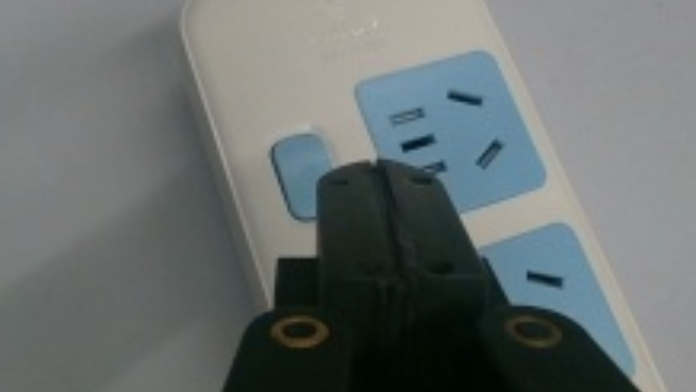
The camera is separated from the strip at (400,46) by 15cm.
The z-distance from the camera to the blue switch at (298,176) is 14cm.
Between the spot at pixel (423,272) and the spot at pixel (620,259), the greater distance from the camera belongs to the spot at pixel (620,259).
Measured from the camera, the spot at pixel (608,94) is 20cm away.
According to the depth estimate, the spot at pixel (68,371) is 15cm from the camera.
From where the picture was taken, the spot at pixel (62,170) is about 16cm away.
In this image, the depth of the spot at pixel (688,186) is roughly 19cm.
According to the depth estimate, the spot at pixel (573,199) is 15cm from the camera.
